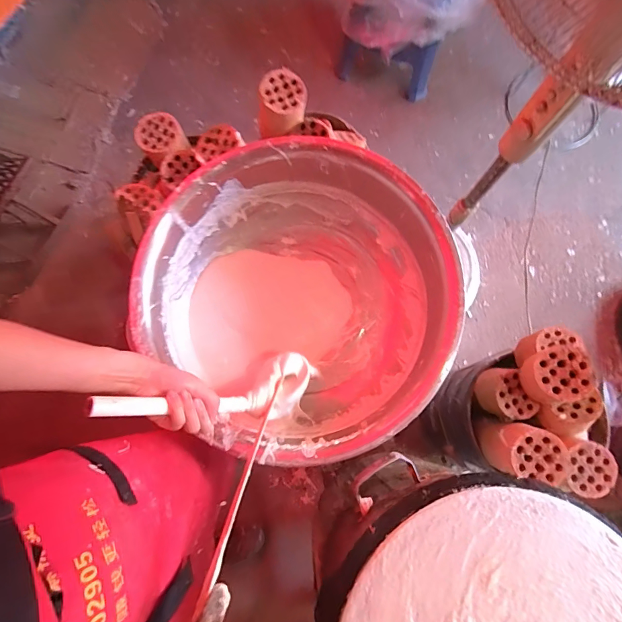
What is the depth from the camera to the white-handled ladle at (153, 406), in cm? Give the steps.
Opposite edges: (91, 416), (315, 367)
Real size parallel to the image plane ≈ 30.4 cm
Apparent size = sqrt((315 - 91)^2 + (416 - 367)^2) = 229 px
Focal length ≈ 380 px
Distance = focal length * real size / apparent size = 380 * 30.4 / 229 = 50.4 cm
